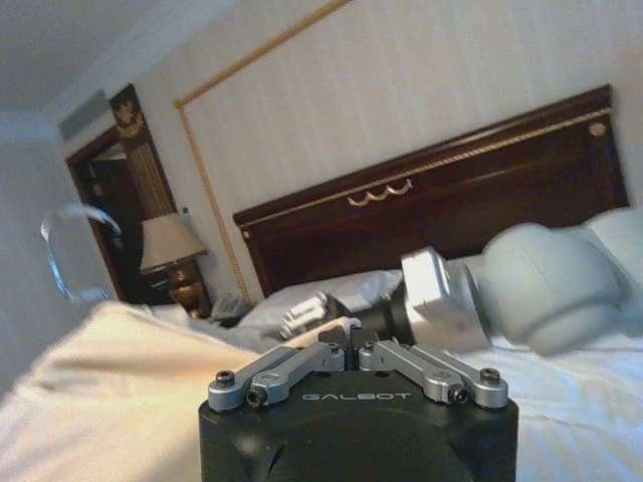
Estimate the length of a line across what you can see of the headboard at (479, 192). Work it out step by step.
True size ~ 188.8 cm
Edge pixels: (256, 269), (615, 146)
Size in the image = sqrt((615 - 256)**2 + (269 - 146)**2) = 379 px
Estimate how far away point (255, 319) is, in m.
2.048
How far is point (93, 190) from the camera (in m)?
3.466
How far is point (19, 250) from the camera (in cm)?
302.5
